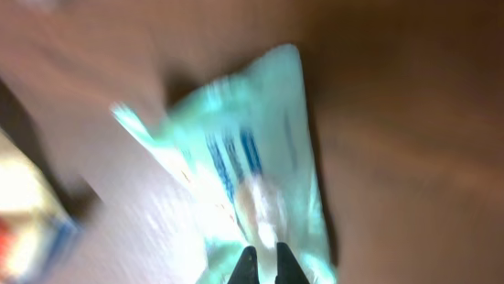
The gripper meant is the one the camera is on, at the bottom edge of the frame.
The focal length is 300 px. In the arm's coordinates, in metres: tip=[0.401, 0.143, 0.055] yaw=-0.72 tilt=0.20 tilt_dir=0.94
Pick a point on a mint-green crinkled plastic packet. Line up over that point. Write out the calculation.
Mint-green crinkled plastic packet: at (230, 141)
Spot straight below the gripper: (261, 203)
Offset right in the picture ≈ -0.014 m
Offset up in the picture ≈ 0.034 m
Picture right, in the arm's axes = (cos(yaw), sin(yaw)) = (cos(-0.72), sin(-0.72)) = (0.752, -0.659)
Picture up, in the arm's axes = (-sin(yaw), cos(yaw)) = (0.659, 0.752)
Move = offset right × picture right + offset up × picture up = -0.014 × (0.752, -0.659) + 0.034 × (0.659, 0.752) = (0.012, 0.035) m
Target = tip + move = (0.401, 0.143) + (0.012, 0.035) = (0.413, 0.178) m
Length of the move = √(0.012² + 0.035²) = 0.037 m
Lined up before moving (within 0.02 m)? 0.037 ≥ 0.02, so no
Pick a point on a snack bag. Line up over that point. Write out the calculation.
Snack bag: at (22, 228)
Spot straight below the gripper: (261, 203)
Offset right in the picture ≈ -0.112 m
Offset up in the picture ≈ -0.007 m
Picture right, in the arm's axes = (cos(yaw), sin(yaw)) = (cos(-0.72), sin(-0.72)) = (0.752, -0.659)
Picture up, in the arm's axes = (-sin(yaw), cos(yaw)) = (0.659, 0.752)
Move = offset right × picture right + offset up × picture up = -0.112 × (0.752, -0.659) + (-0.007) × (0.659, 0.752) = (-0.089, 0.069) m
Target = tip + move = (0.401, 0.143) + (-0.089, 0.069) = (0.312, 0.212) m
Length of the move = √((-0.089)² + 0.069²) = 0.113 m
Lined up before moving (within 0.02 m)? 0.113 ≥ 0.02, so no
